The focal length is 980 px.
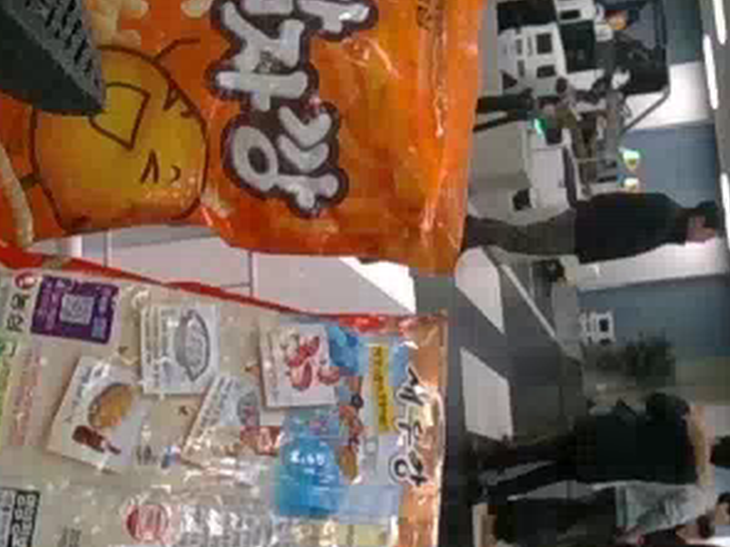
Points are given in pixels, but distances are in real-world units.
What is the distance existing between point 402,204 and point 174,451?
0.138m

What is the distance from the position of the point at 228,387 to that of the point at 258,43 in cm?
14.2

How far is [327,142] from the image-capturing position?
0.422 metres

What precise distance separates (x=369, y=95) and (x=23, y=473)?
203mm

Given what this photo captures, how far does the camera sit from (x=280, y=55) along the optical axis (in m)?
0.414

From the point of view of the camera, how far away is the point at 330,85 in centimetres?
41.8

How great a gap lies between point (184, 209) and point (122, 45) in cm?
7.0

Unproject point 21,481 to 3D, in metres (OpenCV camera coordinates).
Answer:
(-0.128, 0.079, 0.381)

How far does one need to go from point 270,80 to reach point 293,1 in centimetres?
3.6

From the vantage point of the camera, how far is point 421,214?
42.0 centimetres

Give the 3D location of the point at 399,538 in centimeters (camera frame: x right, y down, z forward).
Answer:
(1.5, 11.3, 41.2)

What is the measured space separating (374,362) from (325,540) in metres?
0.080

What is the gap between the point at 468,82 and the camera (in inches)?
17.64

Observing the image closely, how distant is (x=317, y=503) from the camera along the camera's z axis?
1.326 feet

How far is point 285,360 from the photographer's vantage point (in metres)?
0.416

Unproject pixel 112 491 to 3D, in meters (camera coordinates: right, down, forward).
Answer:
(-0.096, 0.084, 0.385)

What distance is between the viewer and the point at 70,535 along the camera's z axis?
0.379 metres

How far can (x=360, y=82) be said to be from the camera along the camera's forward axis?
1.370ft
